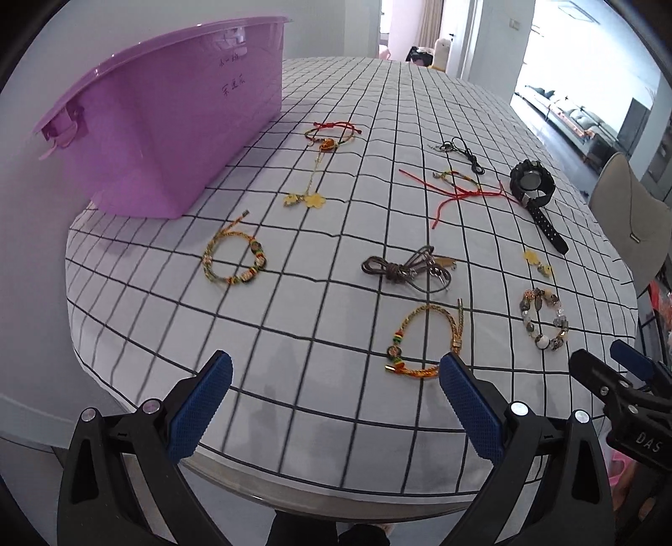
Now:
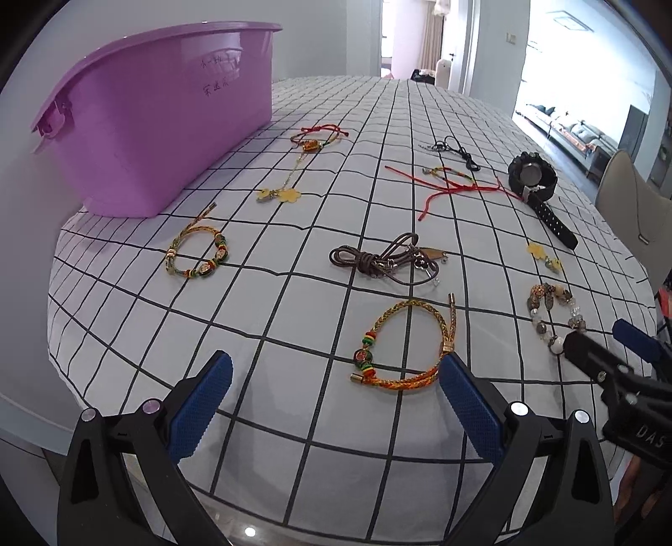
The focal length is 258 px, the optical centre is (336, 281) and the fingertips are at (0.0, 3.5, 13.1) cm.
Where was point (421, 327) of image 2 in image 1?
[436, 326]
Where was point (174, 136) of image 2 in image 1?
[195, 138]
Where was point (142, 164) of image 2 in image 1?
[166, 169]
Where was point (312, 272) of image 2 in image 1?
[346, 280]
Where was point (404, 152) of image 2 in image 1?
[415, 153]
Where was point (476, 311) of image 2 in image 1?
[479, 312]
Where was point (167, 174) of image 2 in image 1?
[190, 176]
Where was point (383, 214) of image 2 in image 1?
[401, 222]
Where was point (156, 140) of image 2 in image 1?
[178, 144]
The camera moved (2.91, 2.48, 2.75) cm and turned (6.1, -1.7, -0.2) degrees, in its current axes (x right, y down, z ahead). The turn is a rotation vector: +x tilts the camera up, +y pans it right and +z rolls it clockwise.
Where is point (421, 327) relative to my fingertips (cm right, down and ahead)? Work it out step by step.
In image 1: (436, 326)
Lens distortion: small
Corrected for the turn = (436, 326) rotated by (-6.1, 1.7, 0.2) degrees = (447, 356)
Disparity in y = 356 - 327 = 29 px
Pixels from centre = 356 - 281 = 75 px
Depth = (focal length · move down - pixels from centre · move ahead) / disparity = (258 · 2.48 - 75 · 2.75) / 29 = (639.84 - 206.25) / 29 = 433.59 / 29 = 15.0 cm
Right of the camera ≈ 5.2 cm
Down from the camera ≈ 2.8 cm
From the fingertips = (right, down, depth) - fingertips = (5.2, 2.8, 15.0) - (0.0, 3.5, 13.1) = (5.2, -0.7, 1.9) cm
If I closed now, would that point be between the fingertips? no
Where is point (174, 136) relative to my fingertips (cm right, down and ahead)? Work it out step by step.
In image 1: (195, 138)
Lens distortion: too large to triangulate
Estimated depth ≈ 18.8 cm
Right of the camera ≈ -16.0 cm
Down from the camera ≈ -14.4 cm
From the fingertips = (right, down, depth) - fingertips = (-16.0, -14.4, 18.8) - (0.0, 3.5, 13.1) = (-16.0, -17.9, 5.7) cm
If I closed now, would that point be between the fingertips? no
